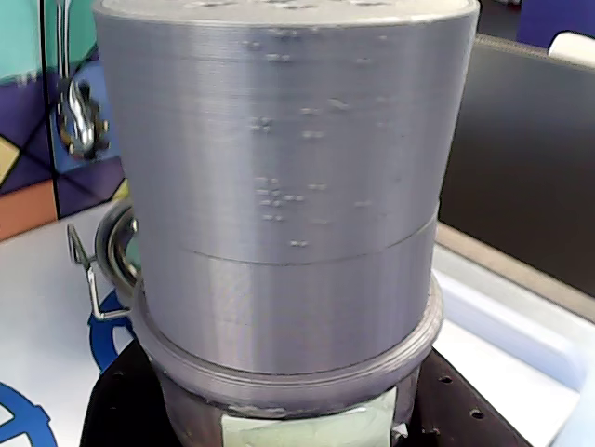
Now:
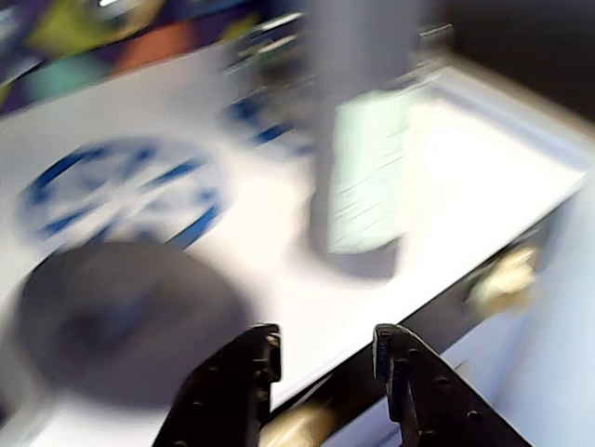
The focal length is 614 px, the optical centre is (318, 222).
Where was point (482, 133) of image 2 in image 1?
[482, 375]
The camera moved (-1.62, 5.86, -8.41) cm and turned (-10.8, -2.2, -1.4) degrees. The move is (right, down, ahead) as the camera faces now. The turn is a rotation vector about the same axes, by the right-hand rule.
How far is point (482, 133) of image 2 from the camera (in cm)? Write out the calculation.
Match in image 1: (482, 375)
Lens distortion: small
Without the rotation = (482, 375) rotated by (10.8, 2.2, 1.4) degrees = (500, 261)
Disparity in y = 261 - 133 = 128 px
Pixels from centre = 261 - 222 = 39 px
Depth = (focal length * move down - pixels from centre * move ahead) / disparity = (614 * 5.86 - 39 * (-8.41)) / 128 = (3598.04 - (-327.99)) / 128 = 3926.03 / 128 = 30.7 cm
